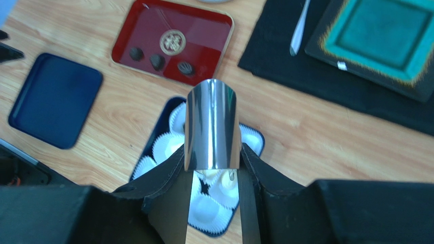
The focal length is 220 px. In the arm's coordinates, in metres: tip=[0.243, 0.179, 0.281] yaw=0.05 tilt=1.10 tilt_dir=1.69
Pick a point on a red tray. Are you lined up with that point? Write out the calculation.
Red tray: pixel (204, 41)
Spot straight below the gripper: (213, 146)
Gap right in the image ≈ -0.059 m
Gap up in the image ≈ 0.242 m
Image right, in the arm's axes = (cos(yaw), sin(yaw)) = (cos(0.05), sin(0.05)) = (0.999, 0.050)
Image up, in the arm's axes = (-sin(yaw), cos(yaw)) = (-0.050, 0.999)
Move = gap right × image right + gap up × image up = -0.059 × (0.999, 0.050) + 0.242 × (-0.050, 0.999) = (-0.071, 0.239) m
New position = tip + move = (0.243, 0.179) + (-0.071, 0.239) = (0.172, 0.418) m
Distance to move = √((-0.071)² + 0.239²) = 0.249 m
Lined up (within 0.02 m)? 0.249 ≥ 0.02, so no
